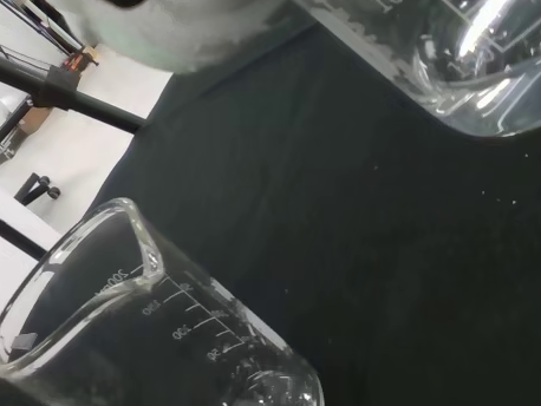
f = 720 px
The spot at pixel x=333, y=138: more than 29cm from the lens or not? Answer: yes
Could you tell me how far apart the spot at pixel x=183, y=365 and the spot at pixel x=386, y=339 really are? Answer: 7.4cm
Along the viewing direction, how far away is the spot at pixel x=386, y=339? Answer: 25.6cm
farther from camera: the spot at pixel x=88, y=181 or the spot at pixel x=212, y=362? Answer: the spot at pixel x=88, y=181
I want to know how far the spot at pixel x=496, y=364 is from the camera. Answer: 21.8cm
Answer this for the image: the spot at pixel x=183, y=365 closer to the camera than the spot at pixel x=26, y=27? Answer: yes
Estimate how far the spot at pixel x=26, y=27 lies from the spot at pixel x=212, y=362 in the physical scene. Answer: 605.3cm
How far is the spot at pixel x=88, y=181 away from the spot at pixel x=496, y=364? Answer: 386.2cm
